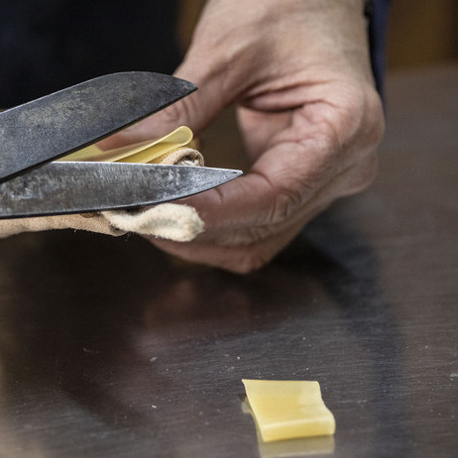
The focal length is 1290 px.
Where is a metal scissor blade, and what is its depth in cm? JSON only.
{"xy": [83, 191], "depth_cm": 45.7}
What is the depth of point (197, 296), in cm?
53.2
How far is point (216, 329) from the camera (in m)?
0.504
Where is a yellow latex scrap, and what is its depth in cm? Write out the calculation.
Location: (288, 409)
Edge pixels: (246, 396), (335, 422)
Apparent size = sqrt((335 - 246)**2 + (422 - 396)**2) = 93 px
Physical size ~ 3.2 cm
Depth = focal length * physical size / apparent size = 1290 * 3.2 / 93 = 44.4 cm
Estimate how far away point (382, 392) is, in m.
0.463
